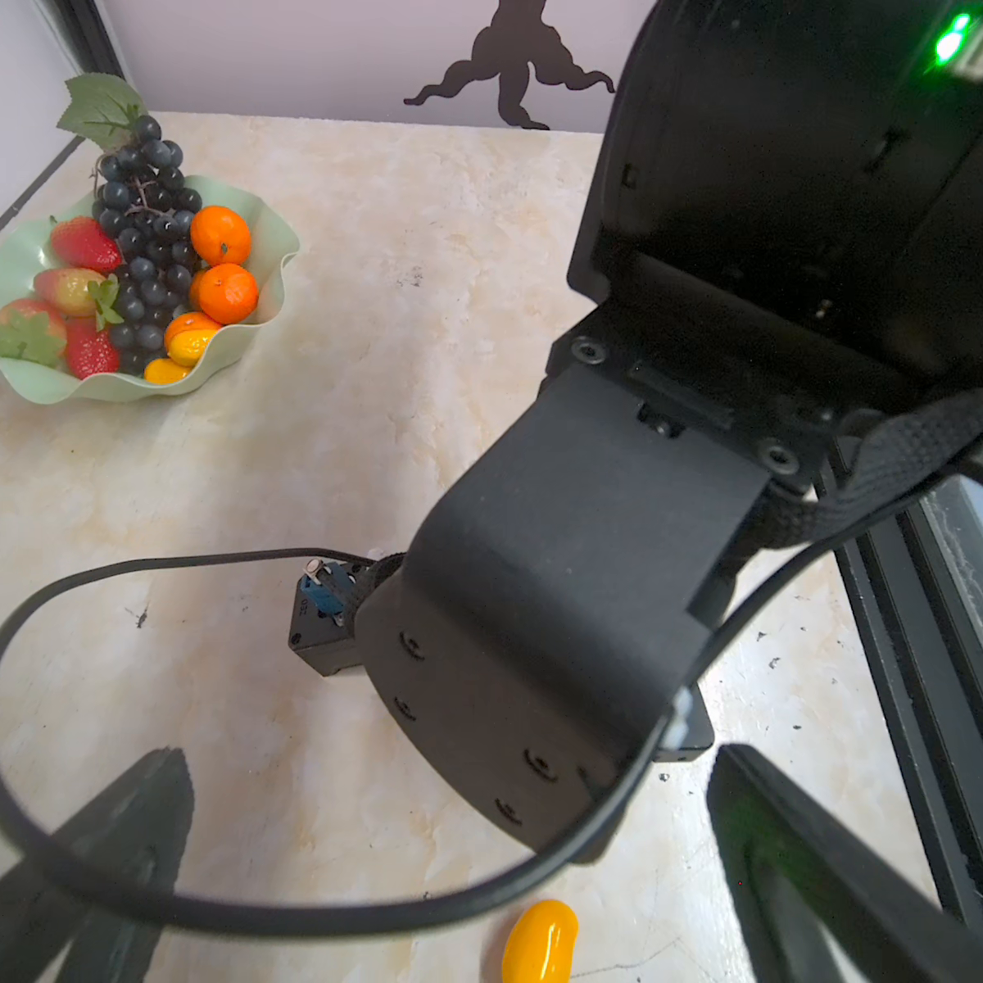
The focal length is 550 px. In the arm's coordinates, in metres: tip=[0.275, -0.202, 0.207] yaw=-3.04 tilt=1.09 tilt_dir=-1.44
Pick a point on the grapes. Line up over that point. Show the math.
Grapes: at (147, 246)
Spot straight below the gripper: (464, 850)
Offset right in the image ~ -0.230 m
Offset up in the image ~ 0.358 m
Image right, in the arm's axes = (cos(yaw), sin(yaw)) = (cos(-3.04), sin(-3.04)) = (-0.995, -0.101)
Image up, in the arm's axes = (-sin(yaw), cos(yaw)) = (0.101, -0.995)
Move = offset right * image right + offset up * image up = -0.230 * (-0.995, -0.101) + 0.358 * (0.101, -0.995) = (0.265, -0.333) m
New position = tip + move = (0.275, -0.202) + (0.265, -0.333) = (0.540, -0.535) m
Length of the move = sqrt(0.265**2 + (-0.333)**2) = 0.426 m
Already lined up (within 0.02 m)? 0.426 >= 0.02, so no
